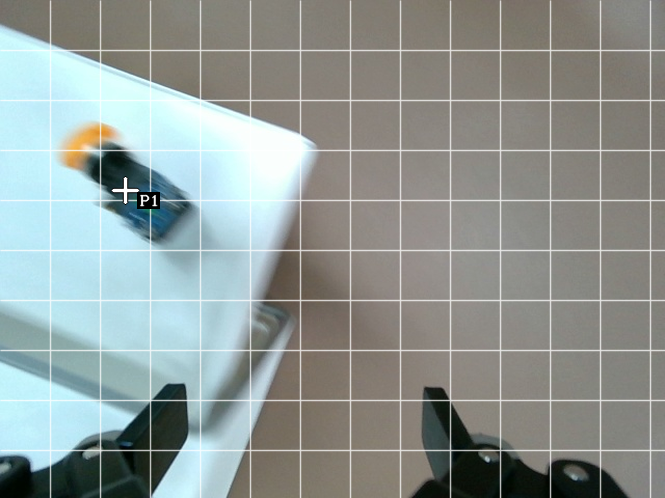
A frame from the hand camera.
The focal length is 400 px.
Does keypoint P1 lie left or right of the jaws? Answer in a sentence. For alignment with keypoint P1, the direction of travel is left.
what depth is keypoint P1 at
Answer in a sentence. From the viewpoint of this photo, keypoint P1 is 0.250m away.
